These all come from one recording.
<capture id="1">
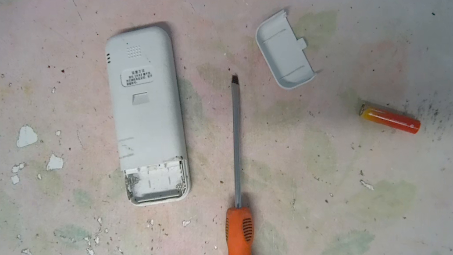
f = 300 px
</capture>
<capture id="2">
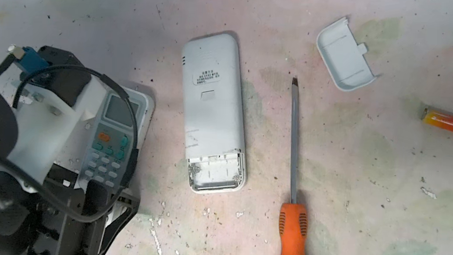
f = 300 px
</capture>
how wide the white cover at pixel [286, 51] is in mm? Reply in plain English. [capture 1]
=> Width-wise, the white cover at pixel [286, 51] comes in at 34 mm.
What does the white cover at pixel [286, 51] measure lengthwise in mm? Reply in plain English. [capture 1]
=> The longest visible dimension of the white cover at pixel [286, 51] is 58 mm.
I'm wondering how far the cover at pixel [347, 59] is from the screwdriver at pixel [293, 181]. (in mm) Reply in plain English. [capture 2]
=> In the real scene, the screwdriver at pixel [293, 181] and the cover at pixel [347, 59] are separated by 106 mm, point to point.
